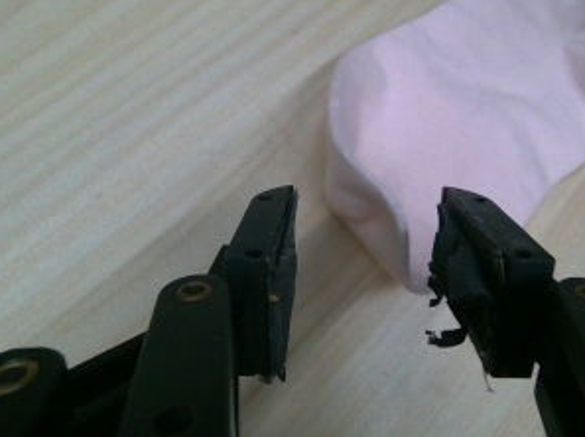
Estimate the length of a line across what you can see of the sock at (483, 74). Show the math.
Real span ≈ 7.8 cm
Opposite edges: (440, 9), (555, 182)
Span in pixels = sqrt((555 - 440)^2 + (182 - 9)^2) = 208 px
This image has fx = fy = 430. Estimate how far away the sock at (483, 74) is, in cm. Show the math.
Depth = focal length * real span / span in pixels = 430 * 7.8 / 208 = 16.1 cm
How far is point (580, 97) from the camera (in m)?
0.166
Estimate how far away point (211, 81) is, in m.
0.137
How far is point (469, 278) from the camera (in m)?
0.079
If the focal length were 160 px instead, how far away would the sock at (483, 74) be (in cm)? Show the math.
Depth = focal length * real span / span in pixels = 160 * 7.8 / 208 = 6.0 cm
